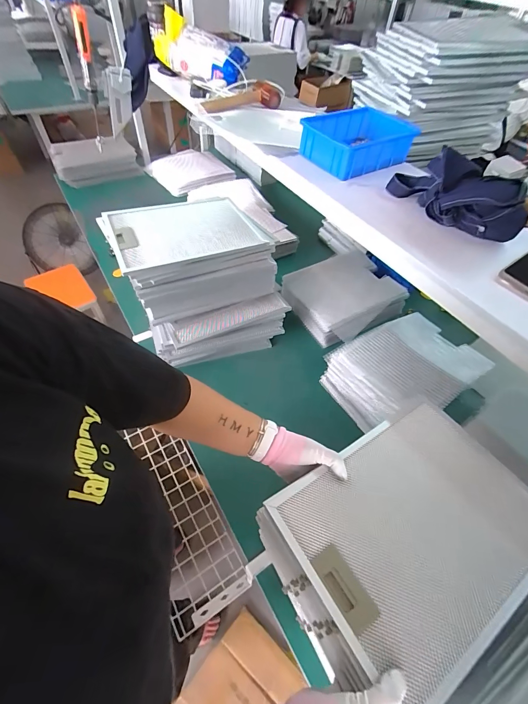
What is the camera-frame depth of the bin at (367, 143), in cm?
77.8
